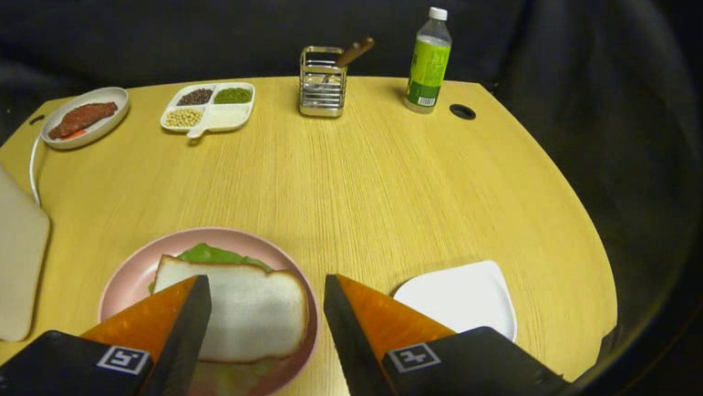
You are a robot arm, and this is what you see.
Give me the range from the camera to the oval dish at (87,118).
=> 37.9 centimetres
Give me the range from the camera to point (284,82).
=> 54.8 centimetres
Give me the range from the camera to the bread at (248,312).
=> 21.8 centimetres
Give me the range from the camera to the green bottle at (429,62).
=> 44.4 centimetres
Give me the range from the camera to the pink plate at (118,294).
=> 20.2 centimetres
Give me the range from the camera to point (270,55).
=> 57.6 centimetres
